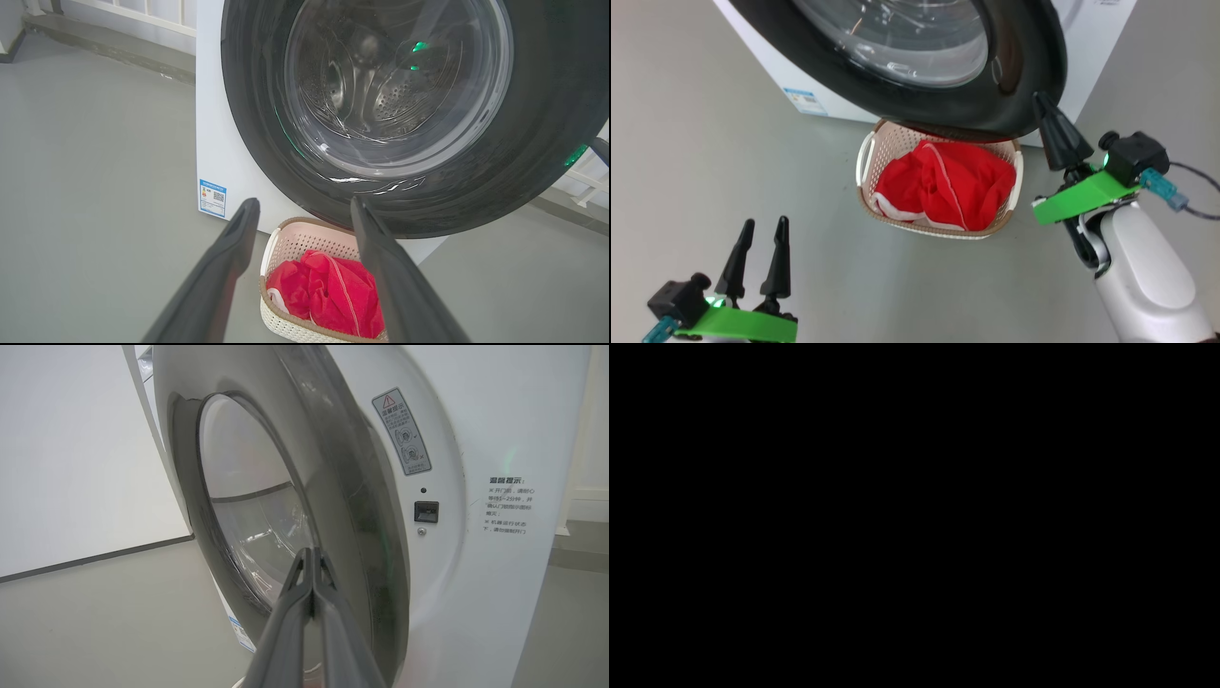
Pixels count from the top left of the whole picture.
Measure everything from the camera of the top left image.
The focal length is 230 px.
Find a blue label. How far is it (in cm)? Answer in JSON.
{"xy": [213, 198], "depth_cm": 59.7}
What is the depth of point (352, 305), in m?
0.462
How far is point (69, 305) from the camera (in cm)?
39.1
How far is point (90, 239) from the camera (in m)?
0.485
